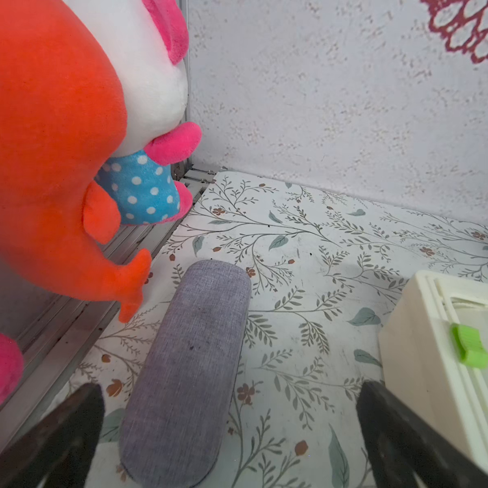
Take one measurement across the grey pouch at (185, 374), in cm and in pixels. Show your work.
Real span ≈ 6.0 cm
Opposite edges: (145, 361), (233, 391)
Apparent span = √((233 - 145)² + (391 - 361)²) = 93 px
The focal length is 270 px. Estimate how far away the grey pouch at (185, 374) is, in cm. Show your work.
Distance from the camera = focal length · real span / apparent span = 270 · 6.0 / 93 = 17.4 cm
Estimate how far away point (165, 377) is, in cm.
17.3
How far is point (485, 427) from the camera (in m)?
0.12
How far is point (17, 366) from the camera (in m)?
0.15
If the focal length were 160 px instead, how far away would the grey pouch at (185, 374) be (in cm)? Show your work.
Distance from the camera = focal length · real span / apparent span = 160 · 6.0 / 93 = 10.3 cm
